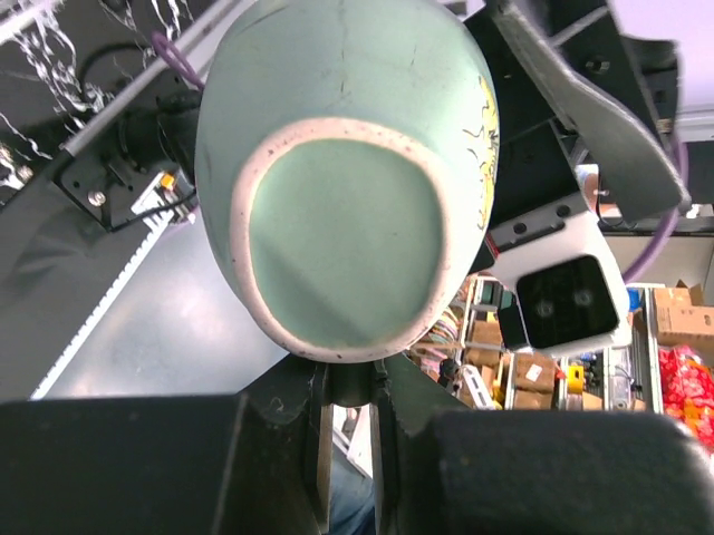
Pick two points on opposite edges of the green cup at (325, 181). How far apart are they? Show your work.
Actual span: about 6.2 cm
Edge pixels: (198, 181), (493, 181)
Span in pixels = 493 - 198 = 295 px
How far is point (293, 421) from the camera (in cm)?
6.4
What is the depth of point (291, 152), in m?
0.072
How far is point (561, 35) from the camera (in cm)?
14.3
